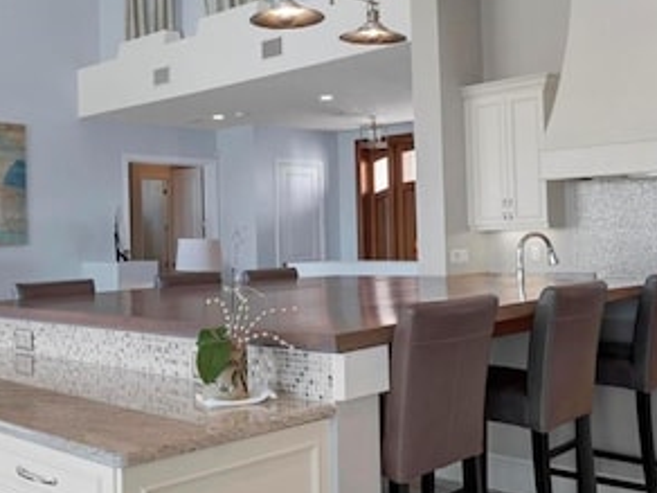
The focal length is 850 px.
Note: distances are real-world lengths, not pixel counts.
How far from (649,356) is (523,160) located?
122 inches

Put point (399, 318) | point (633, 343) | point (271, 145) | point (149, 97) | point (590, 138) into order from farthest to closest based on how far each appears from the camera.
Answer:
point (271, 145), point (149, 97), point (590, 138), point (633, 343), point (399, 318)

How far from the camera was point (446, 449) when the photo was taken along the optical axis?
2343 mm

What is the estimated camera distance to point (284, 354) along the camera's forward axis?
222 cm

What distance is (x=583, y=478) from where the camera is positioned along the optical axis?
115 inches

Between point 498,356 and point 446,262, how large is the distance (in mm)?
2500

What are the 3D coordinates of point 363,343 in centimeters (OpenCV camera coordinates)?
(8, 24, 212)

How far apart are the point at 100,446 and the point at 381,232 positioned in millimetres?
11073

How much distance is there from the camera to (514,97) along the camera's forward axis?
6.10m

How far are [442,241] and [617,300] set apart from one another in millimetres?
2815

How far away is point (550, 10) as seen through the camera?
6.14 m

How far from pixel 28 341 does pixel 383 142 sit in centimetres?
915

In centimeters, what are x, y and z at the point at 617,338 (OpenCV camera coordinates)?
(118, 38, 360)

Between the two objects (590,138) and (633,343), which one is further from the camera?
(590,138)

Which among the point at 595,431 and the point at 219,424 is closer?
the point at 219,424

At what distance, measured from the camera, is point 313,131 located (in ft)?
39.3

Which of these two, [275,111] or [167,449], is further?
[275,111]

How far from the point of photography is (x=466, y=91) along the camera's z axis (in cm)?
628

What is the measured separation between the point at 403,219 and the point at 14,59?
5.80 m

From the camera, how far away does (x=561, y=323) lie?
266 centimetres

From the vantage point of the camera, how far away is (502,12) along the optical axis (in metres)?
6.41

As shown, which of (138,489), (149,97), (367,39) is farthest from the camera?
(149,97)

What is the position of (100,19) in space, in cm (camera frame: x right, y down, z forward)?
(-282, -280, 1018)
